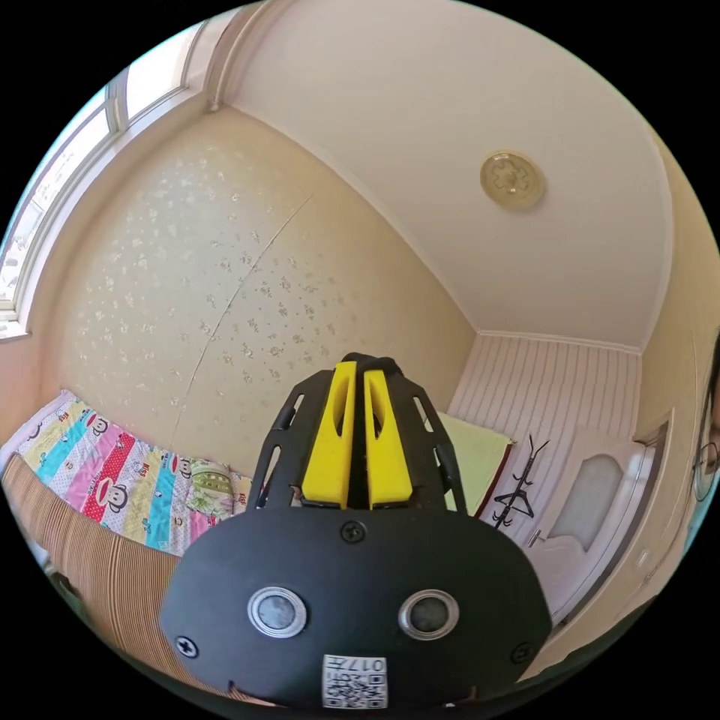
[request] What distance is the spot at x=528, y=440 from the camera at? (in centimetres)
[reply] About 200.5 cm.
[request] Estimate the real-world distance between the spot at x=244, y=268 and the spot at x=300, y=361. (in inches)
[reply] About 37.1 in.
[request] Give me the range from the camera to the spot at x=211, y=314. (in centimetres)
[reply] About 134.7 cm.
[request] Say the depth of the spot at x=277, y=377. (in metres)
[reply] About 1.738 m.
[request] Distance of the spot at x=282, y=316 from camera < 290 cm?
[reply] Yep.
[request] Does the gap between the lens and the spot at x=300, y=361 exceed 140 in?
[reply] Nope.
